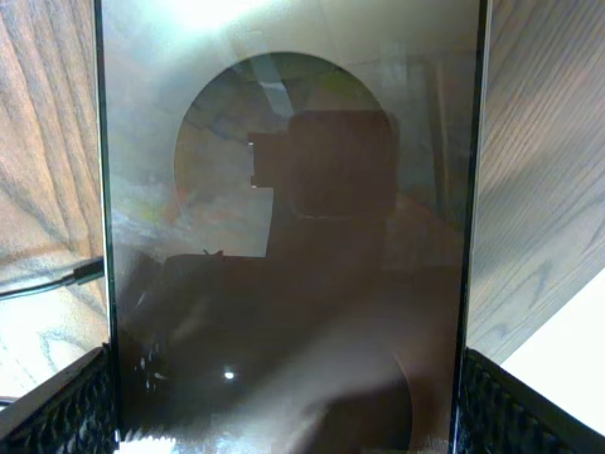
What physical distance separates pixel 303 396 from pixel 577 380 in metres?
0.613

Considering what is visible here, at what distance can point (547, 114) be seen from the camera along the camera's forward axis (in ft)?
0.873

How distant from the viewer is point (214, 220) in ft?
0.293

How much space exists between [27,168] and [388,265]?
0.198 meters

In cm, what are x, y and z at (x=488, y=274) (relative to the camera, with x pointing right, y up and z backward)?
(18.9, -4.8, -42.0)

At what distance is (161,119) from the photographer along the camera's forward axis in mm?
87

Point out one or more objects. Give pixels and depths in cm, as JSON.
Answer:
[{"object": "phone", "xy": [291, 252], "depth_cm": 9.0}]

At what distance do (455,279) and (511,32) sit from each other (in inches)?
7.27

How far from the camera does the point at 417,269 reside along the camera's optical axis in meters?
0.089

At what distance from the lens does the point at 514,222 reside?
35.7cm

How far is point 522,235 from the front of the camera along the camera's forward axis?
14.86 inches

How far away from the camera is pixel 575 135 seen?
0.290 meters

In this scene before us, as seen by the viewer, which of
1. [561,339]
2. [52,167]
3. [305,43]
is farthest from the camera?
[561,339]

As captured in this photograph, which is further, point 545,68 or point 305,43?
point 545,68

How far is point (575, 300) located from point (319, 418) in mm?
573

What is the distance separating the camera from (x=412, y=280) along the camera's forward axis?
0.090m

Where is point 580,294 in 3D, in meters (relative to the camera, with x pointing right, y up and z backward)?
(0.358, -0.087, -0.530)
